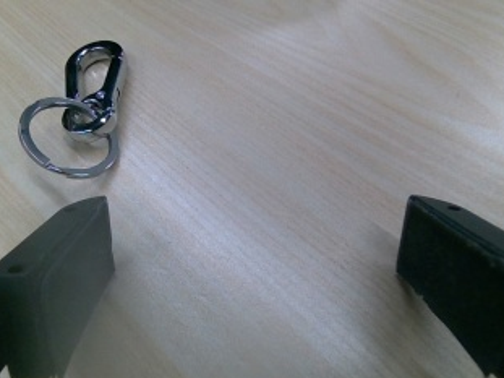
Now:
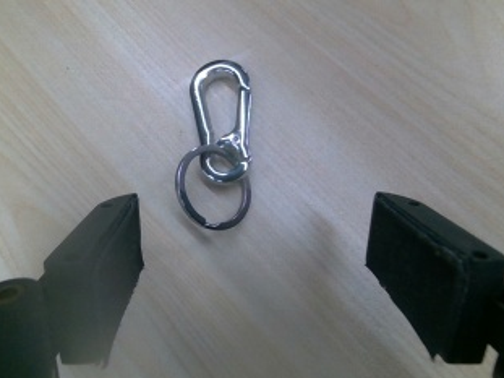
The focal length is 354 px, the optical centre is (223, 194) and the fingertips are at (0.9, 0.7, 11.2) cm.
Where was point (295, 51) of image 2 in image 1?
[176, 37]
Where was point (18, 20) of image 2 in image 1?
out of view
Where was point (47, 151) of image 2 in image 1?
out of view
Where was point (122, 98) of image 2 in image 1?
[1, 80]
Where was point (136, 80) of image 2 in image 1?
[19, 66]
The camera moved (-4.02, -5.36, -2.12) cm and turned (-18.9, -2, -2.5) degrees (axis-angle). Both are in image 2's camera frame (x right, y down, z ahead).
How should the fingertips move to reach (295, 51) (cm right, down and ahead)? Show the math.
Match in image 1: (176, 37)
Lens distortion: small
With the camera's turn undone = (176, 37) rotated by (18.9, 2, 2.5) degrees = (190, -135)
Disparity in y = -135 − 51 = -186 px
Pixels from centre = -135 − 194 = -329 px
Depth = (focal length × move down − pixels from centre × move ahead) / disparity = (354 × (-5.36) − (-329) × (-2.12)) / (-186) = (-1897.44 − 697.48) / (-186) = -2594.92 / (-186) = 14.0 cm
Right of the camera = (x − centre x) × depth / focal length = (295 − 223) × 14.0 / 354 = 2.8 cm
Down from the camera = (y − centre y) × depth / focal length = (51 − 194) × 14.0 / 354 = -5.7 cm
Offset = (right, down, depth) − fingertips = (2.8, -5.7, 14.0) − (0.9, 0.7, 11.2) = (1.9, -6.4, 2.8) cm
Is that point where the fingertips would close? no
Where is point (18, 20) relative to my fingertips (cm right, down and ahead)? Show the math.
Match in image 1: out of view, so can't triangulate
Depth ≈ 14.8 cm
Right of the camera ≈ -8.7 cm
Down from the camera ≈ -7.4 cm
Offset = (right, down, depth) − fingertips = (-8.7, -7.4, 14.8) − (0.9, 0.7, 11.2) = (-9.6, -8.1, 3.6) cm
Is that point where the fingertips would close? no
